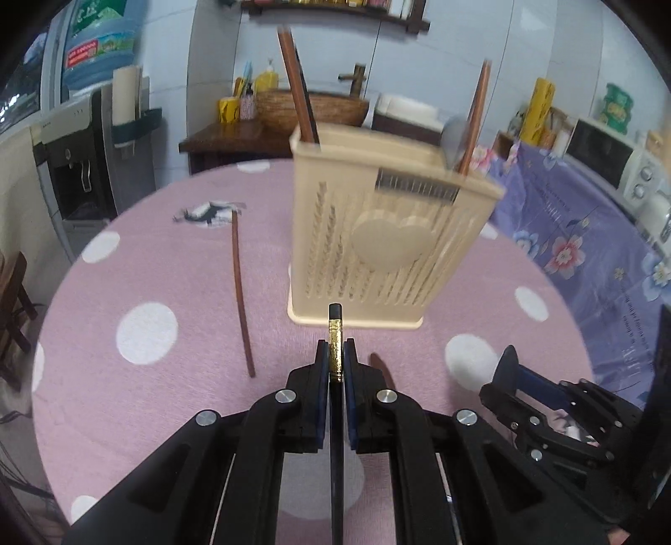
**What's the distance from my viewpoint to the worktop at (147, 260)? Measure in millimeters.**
Roughly 250 millimeters.

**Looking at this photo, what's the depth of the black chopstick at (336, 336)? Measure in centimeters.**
The black chopstick at (336, 336) sits about 12.8 centimeters away.

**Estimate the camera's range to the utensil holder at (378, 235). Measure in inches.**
I'd estimate 6.4 inches.

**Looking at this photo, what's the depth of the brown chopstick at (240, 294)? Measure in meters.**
About 0.241 meters from the camera.

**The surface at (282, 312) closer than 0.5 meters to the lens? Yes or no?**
yes

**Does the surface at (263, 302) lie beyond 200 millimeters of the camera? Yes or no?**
yes

